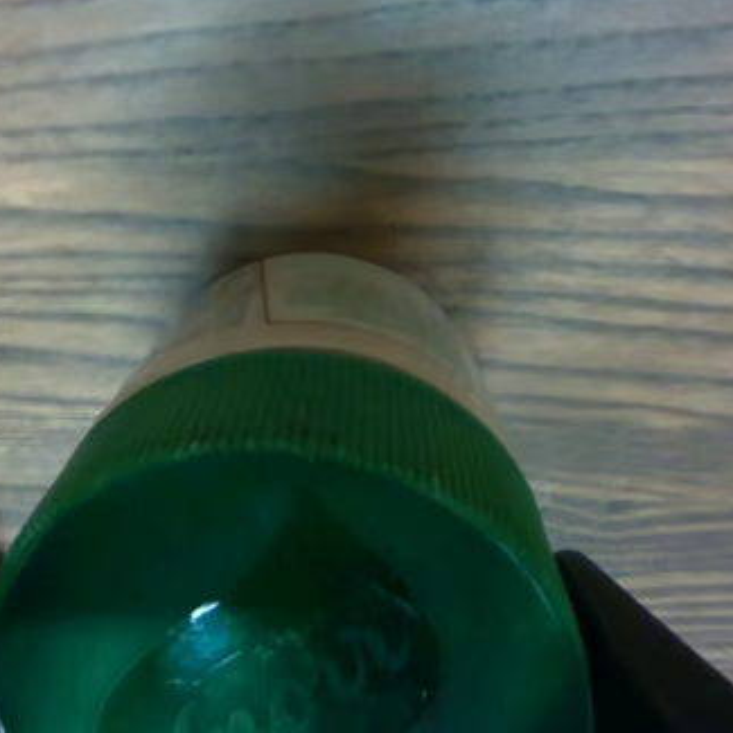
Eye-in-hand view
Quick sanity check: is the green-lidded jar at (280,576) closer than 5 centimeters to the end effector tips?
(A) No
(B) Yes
B
